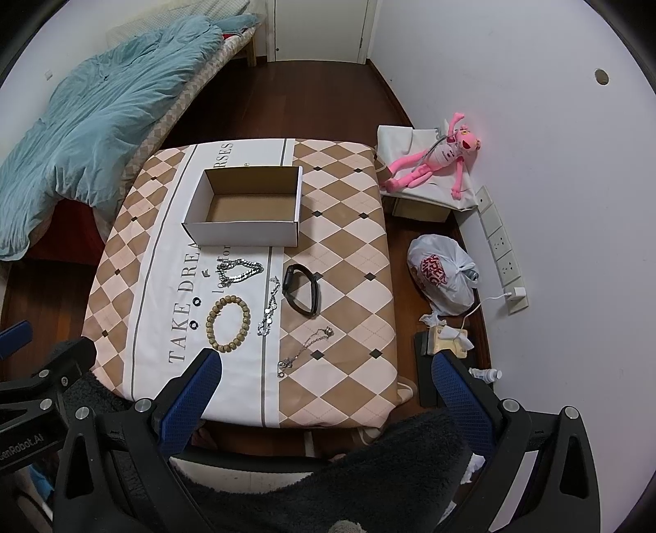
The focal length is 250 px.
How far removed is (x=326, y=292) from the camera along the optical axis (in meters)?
0.384

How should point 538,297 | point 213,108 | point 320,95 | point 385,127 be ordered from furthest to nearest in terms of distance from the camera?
1. point 320,95
2. point 213,108
3. point 385,127
4. point 538,297

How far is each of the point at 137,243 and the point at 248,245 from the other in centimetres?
24.0

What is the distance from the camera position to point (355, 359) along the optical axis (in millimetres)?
347

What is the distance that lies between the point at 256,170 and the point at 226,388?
0.351 metres

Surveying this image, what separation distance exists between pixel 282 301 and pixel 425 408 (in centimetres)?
64.5

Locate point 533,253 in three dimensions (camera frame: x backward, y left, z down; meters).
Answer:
(-0.532, -0.583, -0.072)

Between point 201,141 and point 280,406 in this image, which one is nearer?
point 280,406

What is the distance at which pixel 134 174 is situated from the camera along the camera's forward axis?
514 mm

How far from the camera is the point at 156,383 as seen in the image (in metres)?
0.302

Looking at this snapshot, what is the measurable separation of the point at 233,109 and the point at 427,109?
117.4 centimetres

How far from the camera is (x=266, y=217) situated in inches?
16.87

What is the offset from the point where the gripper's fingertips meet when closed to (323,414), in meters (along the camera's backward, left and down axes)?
(-0.184, 0.004, 0.150)

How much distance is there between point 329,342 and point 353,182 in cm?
31.4

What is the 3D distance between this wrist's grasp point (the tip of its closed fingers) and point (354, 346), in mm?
237

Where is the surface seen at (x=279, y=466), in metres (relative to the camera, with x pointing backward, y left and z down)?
(-0.307, 0.071, 0.288)

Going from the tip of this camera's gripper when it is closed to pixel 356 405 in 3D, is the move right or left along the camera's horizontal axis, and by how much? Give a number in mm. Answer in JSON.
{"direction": "right", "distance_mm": 42}

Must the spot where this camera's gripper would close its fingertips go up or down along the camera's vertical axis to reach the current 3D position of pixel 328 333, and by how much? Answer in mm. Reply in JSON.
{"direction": "down", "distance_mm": 42}

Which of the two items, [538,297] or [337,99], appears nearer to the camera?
[538,297]

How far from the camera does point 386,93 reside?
4.930 ft

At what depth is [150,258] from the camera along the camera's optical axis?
0.381 meters

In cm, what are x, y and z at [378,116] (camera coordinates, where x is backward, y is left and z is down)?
(-135.3, -33.8, -104.1)

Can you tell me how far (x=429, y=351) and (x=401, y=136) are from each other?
34.13 inches

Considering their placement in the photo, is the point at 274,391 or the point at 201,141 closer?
the point at 274,391

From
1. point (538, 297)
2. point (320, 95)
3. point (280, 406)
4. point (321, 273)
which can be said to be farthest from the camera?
point (320, 95)

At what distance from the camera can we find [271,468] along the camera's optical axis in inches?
11.79

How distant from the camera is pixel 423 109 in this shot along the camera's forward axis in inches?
40.97
